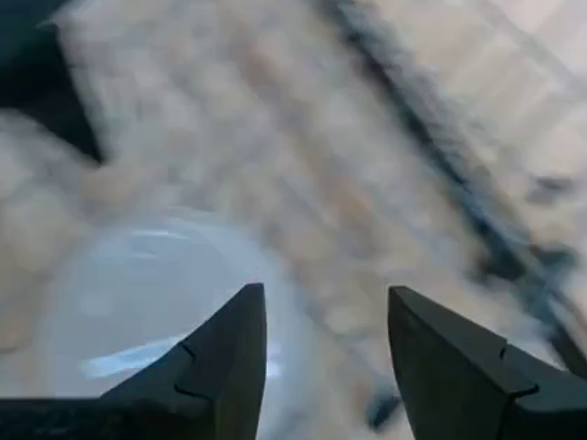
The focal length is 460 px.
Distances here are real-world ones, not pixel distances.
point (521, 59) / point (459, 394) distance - 25.0 inches
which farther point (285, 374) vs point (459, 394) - Point (285, 374)
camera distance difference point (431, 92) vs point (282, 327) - 4.8 inches
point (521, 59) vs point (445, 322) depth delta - 20.2 inches
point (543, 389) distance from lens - 2.4 inches
